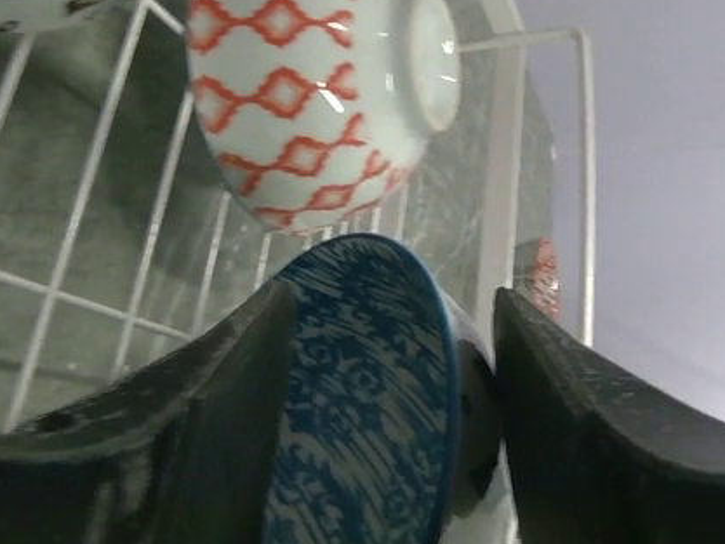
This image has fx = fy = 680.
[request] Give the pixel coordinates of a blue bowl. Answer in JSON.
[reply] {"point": [367, 456]}
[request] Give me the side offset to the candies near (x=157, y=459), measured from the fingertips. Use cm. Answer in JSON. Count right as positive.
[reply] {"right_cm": null}
